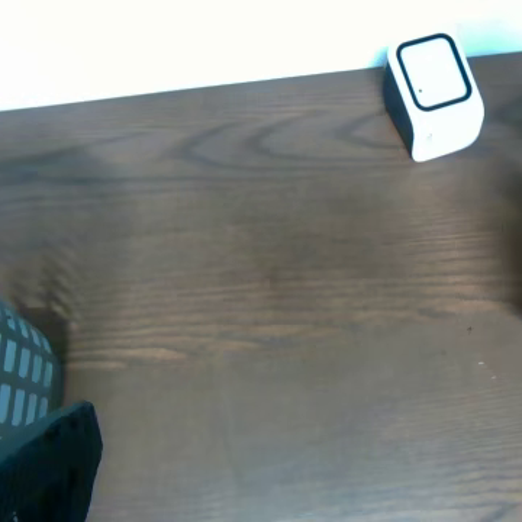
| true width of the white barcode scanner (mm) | 100 |
